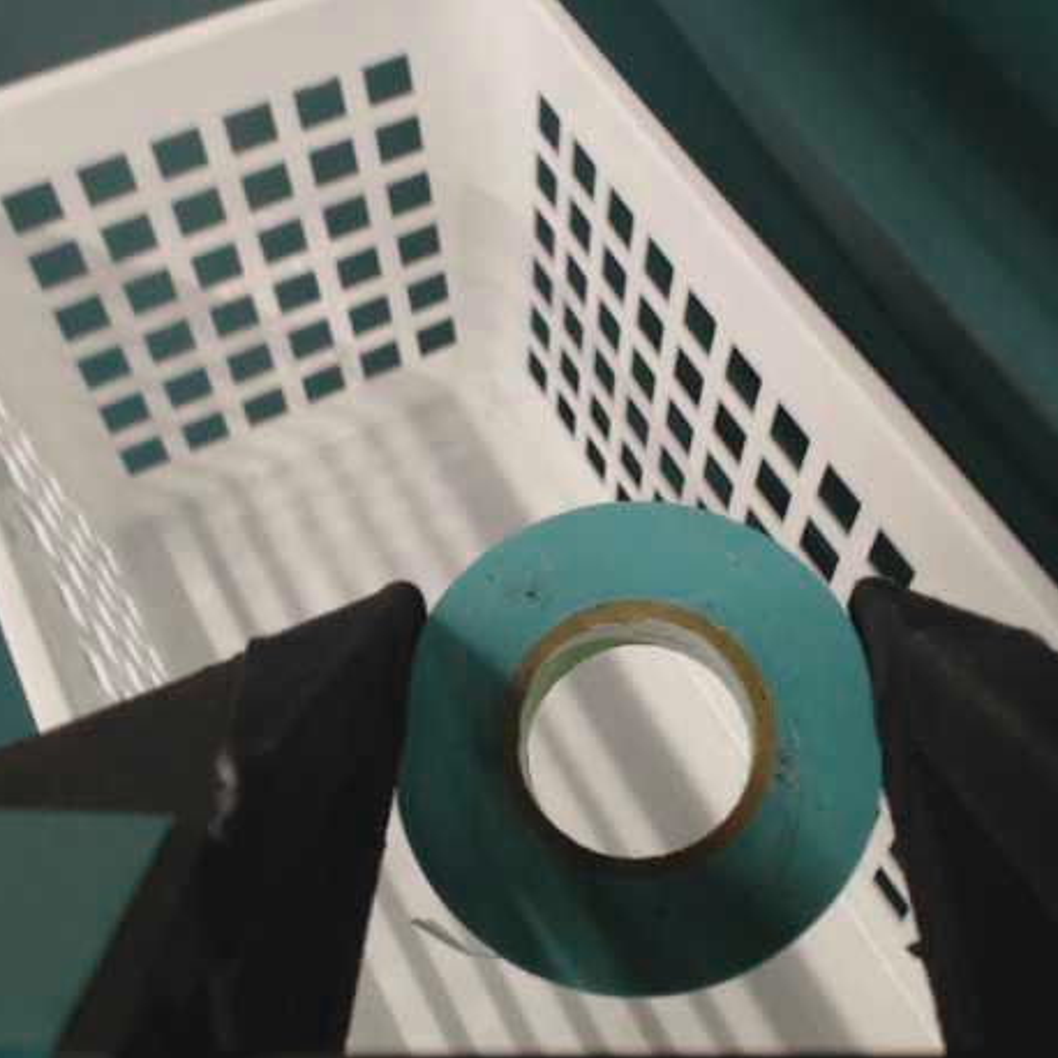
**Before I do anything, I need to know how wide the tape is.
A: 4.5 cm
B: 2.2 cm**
A

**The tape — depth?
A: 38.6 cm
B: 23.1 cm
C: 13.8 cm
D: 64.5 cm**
C

